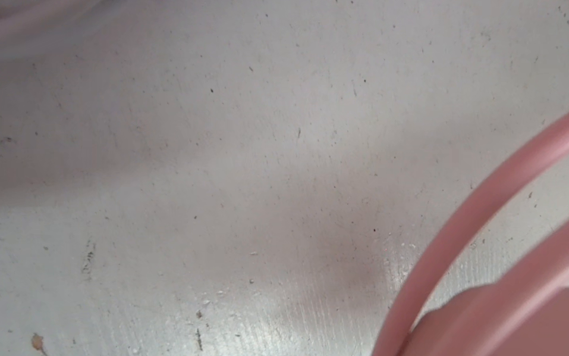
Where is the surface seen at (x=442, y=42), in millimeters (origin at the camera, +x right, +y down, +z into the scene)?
(85, -67, 209)

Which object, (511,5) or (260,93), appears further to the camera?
(511,5)

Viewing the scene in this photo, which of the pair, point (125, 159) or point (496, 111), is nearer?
point (125, 159)

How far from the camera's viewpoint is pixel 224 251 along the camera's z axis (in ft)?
0.609

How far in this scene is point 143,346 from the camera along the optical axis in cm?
18.0

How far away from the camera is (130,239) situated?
175 mm

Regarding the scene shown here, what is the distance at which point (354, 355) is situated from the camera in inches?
8.32

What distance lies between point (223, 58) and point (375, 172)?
0.086m

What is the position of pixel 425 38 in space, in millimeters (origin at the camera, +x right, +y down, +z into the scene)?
(74, -67, 206)

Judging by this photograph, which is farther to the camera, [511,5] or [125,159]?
[511,5]

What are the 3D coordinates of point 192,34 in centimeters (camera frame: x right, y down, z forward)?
(-3.3, -5.1, 17.5)

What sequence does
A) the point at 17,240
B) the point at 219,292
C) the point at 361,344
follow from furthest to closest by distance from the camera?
1. the point at 361,344
2. the point at 219,292
3. the point at 17,240

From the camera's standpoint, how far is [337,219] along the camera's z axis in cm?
20.0

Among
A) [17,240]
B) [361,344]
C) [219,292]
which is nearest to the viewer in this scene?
[17,240]

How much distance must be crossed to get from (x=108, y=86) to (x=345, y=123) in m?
0.097

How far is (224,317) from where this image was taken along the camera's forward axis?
18.8cm

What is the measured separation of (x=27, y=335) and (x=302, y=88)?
0.141 metres

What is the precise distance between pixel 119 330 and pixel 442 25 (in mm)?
203

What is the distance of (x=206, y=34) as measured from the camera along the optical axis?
177 millimetres

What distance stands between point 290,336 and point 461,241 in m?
0.147

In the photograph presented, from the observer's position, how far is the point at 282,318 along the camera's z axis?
0.197 meters

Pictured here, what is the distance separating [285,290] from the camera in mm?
196

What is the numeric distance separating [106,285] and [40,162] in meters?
0.048
